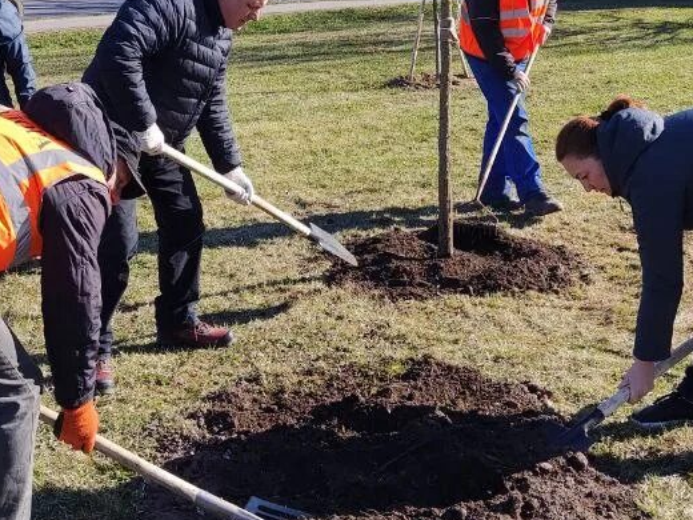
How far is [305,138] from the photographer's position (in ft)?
30.7

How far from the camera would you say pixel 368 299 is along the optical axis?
5.75 metres

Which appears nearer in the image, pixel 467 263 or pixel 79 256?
pixel 79 256

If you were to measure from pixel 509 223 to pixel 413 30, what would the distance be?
33.4 ft

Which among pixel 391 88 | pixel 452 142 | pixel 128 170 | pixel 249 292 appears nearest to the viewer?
pixel 128 170

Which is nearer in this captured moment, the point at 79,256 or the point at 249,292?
the point at 79,256

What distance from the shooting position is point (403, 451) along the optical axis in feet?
13.6

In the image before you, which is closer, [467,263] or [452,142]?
[467,263]

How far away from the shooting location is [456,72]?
12773 millimetres

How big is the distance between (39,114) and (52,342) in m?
0.62

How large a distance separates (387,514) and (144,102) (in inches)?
71.3

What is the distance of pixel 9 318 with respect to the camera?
5594 millimetres

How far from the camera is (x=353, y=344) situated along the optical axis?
520 centimetres

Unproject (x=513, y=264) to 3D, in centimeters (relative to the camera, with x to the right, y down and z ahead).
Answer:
(89, 2, 608)

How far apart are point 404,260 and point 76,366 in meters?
3.20

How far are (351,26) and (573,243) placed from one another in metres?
11.4

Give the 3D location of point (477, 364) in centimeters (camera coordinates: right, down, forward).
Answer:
(56, 44, 495)

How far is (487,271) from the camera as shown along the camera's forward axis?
6.00 metres

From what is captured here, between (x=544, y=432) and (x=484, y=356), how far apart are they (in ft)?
2.62

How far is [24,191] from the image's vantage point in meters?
2.95

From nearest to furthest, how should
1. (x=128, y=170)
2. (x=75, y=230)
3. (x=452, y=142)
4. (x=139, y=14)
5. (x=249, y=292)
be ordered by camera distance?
1. (x=75, y=230)
2. (x=128, y=170)
3. (x=139, y=14)
4. (x=249, y=292)
5. (x=452, y=142)

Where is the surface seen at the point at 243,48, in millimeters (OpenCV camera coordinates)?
(-1434, -2923, 15309)

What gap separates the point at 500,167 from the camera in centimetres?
716
